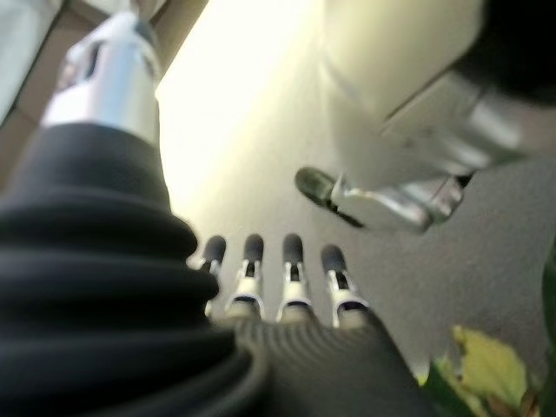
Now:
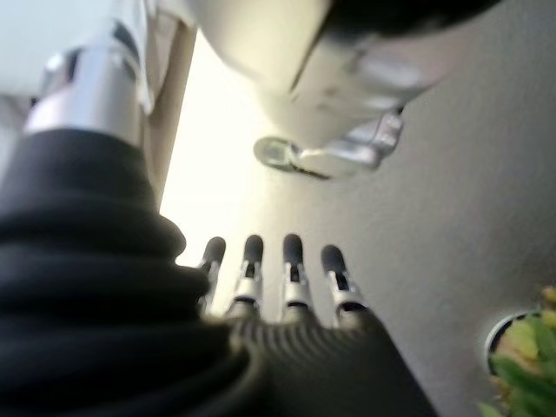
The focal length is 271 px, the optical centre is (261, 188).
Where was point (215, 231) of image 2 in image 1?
[175, 182]
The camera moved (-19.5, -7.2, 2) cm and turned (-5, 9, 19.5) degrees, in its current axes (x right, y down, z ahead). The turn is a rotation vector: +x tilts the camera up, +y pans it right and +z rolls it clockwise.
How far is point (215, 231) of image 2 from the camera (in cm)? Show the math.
In image 1: (175, 182)
Lens distortion: small
With the camera's turn undone = (175, 182) rotated by (5, -9, -19.5) degrees = (125, 196)
Disparity in x = 125 - 215 = -90 px
Pixels from centre = 125 - 261 = -136 px
Depth = (focal length * move right - pixels from centre * move ahead) / disparity = (271 * (-19.5) - (-136) * 2) / (-90) = (-5284.5 - (-272)) / (-90) = -5012.5 / (-90) = 55.7 cm
